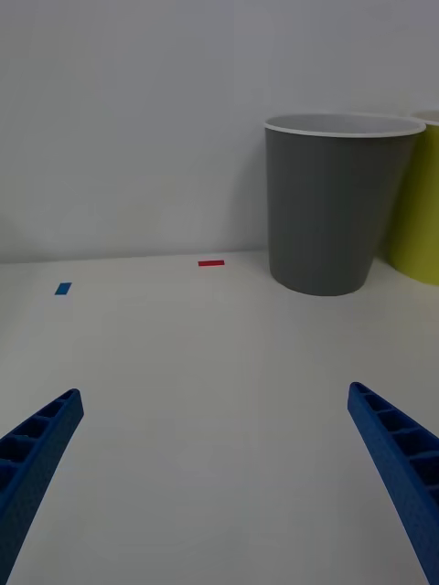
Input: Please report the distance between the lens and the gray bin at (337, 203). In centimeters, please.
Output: ~43.8cm
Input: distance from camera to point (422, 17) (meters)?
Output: ~0.516m
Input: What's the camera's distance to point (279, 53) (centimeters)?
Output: ~52.3cm
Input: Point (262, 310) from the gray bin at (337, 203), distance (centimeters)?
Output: ~17.2cm
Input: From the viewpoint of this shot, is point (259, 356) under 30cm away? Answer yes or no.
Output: no
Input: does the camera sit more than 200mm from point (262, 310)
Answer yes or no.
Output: yes
